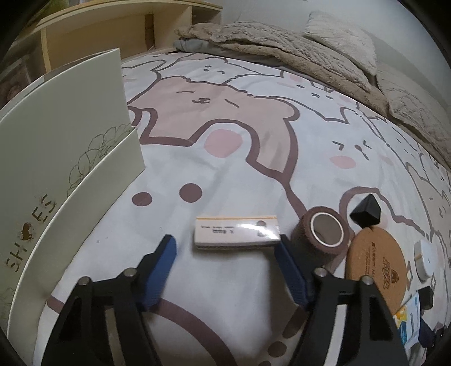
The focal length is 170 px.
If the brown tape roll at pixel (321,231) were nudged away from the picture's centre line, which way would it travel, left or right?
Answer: right
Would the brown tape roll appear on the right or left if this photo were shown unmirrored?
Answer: right
